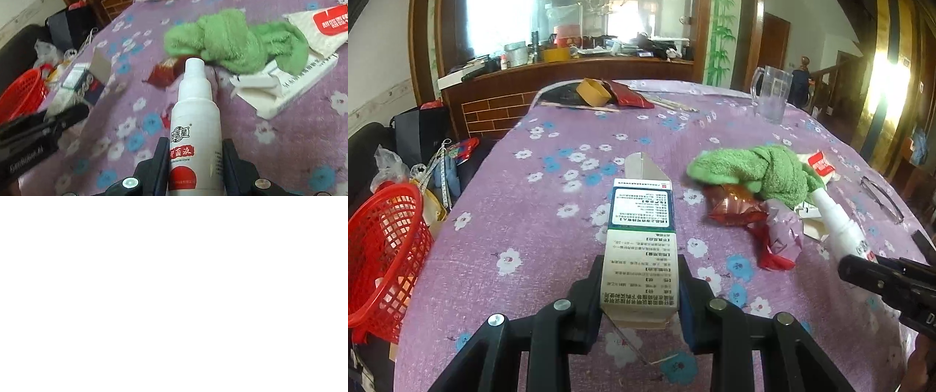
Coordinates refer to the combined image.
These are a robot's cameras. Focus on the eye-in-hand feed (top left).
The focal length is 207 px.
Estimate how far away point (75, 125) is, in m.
0.191
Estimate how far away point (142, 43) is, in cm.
36.4
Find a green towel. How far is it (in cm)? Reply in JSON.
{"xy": [231, 45], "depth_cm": 19.2}
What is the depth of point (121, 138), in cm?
21.2
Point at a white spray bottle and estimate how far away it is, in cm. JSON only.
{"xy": [195, 126], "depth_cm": 10.9}
